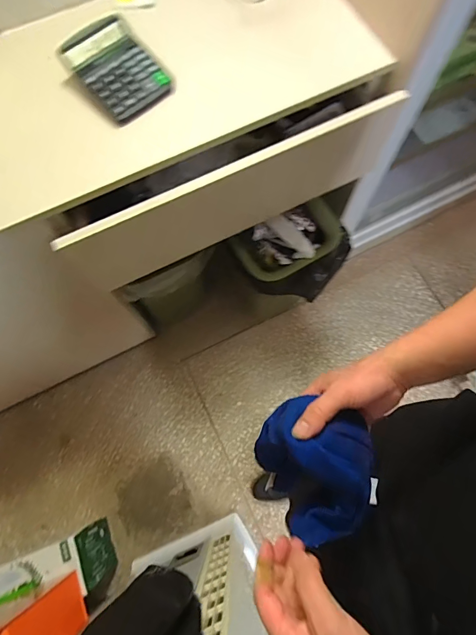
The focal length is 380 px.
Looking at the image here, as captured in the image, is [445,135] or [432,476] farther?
[445,135]

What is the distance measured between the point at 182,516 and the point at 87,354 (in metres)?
0.590

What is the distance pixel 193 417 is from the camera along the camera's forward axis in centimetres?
122.6

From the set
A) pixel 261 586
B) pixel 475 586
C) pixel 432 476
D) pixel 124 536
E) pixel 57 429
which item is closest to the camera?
pixel 261 586

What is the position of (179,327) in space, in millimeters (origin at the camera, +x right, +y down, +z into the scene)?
(-203, 36, 1317)

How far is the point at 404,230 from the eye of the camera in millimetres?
1391

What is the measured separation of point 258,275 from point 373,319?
61.6 cm

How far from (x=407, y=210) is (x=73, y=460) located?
141.8cm

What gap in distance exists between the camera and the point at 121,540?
111.9 cm

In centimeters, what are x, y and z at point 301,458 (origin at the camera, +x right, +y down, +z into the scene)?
(6.3, 14.1, 37.8)

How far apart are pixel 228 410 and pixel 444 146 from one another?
42.98 inches

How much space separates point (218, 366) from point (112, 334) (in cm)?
35.9

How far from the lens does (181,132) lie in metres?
0.811

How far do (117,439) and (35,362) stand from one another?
0.360 m

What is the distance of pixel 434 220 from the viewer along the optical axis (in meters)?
1.407

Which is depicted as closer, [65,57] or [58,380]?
[65,57]

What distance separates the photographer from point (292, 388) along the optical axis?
124.6cm

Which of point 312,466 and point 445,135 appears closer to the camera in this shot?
point 312,466

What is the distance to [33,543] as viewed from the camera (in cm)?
112.0

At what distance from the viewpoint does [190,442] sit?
47.40 inches

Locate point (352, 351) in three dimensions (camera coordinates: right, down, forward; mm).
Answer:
(387, 116, 1282)

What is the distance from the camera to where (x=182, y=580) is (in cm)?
52.8

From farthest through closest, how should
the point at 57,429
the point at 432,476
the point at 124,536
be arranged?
the point at 57,429 → the point at 124,536 → the point at 432,476
